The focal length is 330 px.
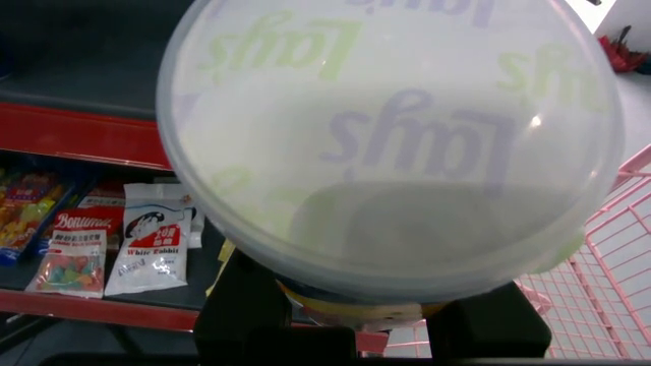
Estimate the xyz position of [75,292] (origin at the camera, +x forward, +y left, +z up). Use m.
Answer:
(0.578, 0.427, -0.187)

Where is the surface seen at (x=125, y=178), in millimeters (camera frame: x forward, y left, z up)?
(732, 431, 13)

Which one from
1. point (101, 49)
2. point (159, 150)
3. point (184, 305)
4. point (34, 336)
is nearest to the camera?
point (159, 150)

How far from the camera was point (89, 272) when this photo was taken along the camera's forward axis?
1.936 ft

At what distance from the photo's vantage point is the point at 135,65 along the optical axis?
325 millimetres

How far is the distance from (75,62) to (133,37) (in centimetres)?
7.2

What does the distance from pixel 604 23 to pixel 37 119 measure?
349.7cm

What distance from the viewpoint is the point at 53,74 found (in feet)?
0.984

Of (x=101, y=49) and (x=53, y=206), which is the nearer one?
(x=101, y=49)

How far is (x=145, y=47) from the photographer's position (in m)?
0.355

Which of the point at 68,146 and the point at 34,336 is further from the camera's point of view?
the point at 34,336

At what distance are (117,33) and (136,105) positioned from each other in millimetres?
157

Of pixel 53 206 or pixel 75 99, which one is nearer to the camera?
pixel 75 99

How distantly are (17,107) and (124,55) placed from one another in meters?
0.110

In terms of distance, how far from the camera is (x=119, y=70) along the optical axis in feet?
1.036

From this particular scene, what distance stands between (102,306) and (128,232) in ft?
0.431

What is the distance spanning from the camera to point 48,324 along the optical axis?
35.81 inches

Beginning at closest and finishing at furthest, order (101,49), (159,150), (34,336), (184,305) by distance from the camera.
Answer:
(159,150), (101,49), (184,305), (34,336)

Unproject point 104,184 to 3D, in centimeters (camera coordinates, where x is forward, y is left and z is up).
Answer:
(71.9, 47.0, 0.0)

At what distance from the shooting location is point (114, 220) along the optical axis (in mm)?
635

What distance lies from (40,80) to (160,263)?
15.37 inches

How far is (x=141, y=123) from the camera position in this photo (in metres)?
0.260

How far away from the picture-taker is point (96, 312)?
0.582 metres
